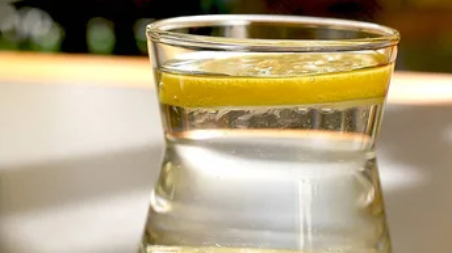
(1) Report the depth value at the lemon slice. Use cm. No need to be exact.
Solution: Maybe 38 cm.
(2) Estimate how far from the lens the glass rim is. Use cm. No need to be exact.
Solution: About 37 cm.
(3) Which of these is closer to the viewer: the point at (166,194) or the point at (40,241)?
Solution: The nearer one is the point at (166,194).
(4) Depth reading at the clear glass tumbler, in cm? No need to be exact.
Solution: It's roughly 39 cm from the lens.
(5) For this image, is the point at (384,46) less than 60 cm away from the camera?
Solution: Yep.
